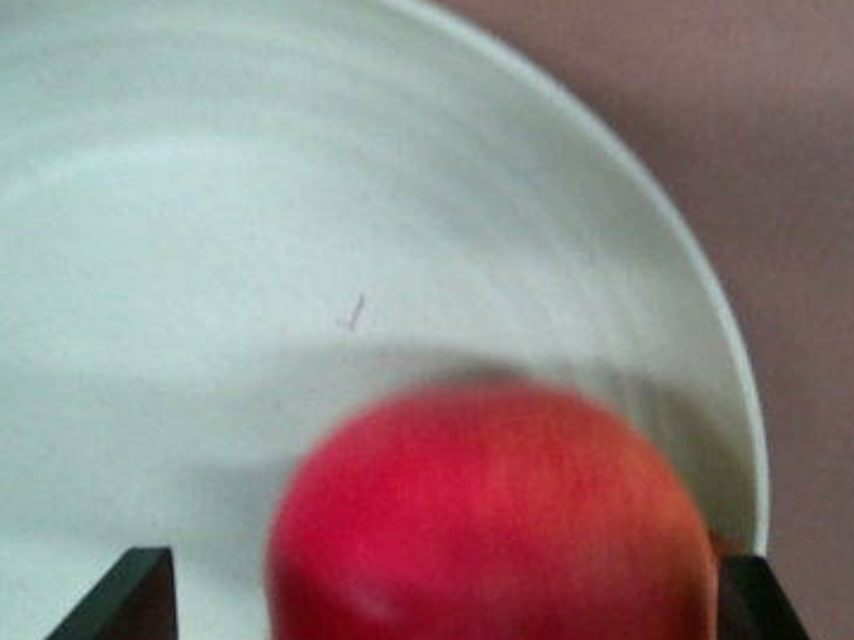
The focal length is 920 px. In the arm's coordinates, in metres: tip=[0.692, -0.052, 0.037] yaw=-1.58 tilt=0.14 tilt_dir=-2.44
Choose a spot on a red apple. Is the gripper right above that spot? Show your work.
Red apple: at (491, 593)
Going straight down, the gripper lands at: (454, 574)
Offset right in the picture ≈ 0.005 m
Offset up in the picture ≈ 0.013 m (measured parallel to the ground, though from here the point appears below the landing spot)
Picture right, in the arm's axes = (cos(yaw), sin(yaw)) = (cos(-1.58), sin(-1.58)) = (-0.009, -1.000)
Picture up, in the arm's axes = (-sin(yaw), cos(yaw)) = (1.000, -0.009)
Move = offset right × picture right + offset up × picture up = 0.005 × (-0.009, -1.000) + 0.013 × (1.000, -0.009) = (0.013, -0.005) m
New position = tip + move = (0.692, -0.052) + (0.013, -0.005) = (0.705, -0.057) m
Length of the move = √(0.013² + (-0.005)²) = 0.014 m
Lined up (within 0.02 m)? 0.014 < 0.02, so yes
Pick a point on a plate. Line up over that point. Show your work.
Plate: at (105, 260)
Going straight down, the gripper lands at: (454, 574)
Offset right in the picture ≈ -0.065 m
Offset up in the picture ≈ 0.051 m
Picture right, in the arm's axes = (cos(yaw), sin(yaw)) = (cos(-1.58), sin(-1.58)) = (-0.009, -1.000)
Picture up, in the arm's axes = (-sin(yaw), cos(yaw)) = (1.000, -0.009)
Move = offset right × picture right + offset up × picture up = -0.065 × (-0.009, -1.000) + 0.051 × (1.000, -0.009) = (0.052, 0.065) m
New position = tip + move = (0.692, -0.052) + (0.052, 0.065) = (0.744, 0.013) m
Length of the move = √(0.052² + 0.065²) = 0.083 m
Lined up before moving (within 0.02 m)? 0.083 ≥ 0.02, so no
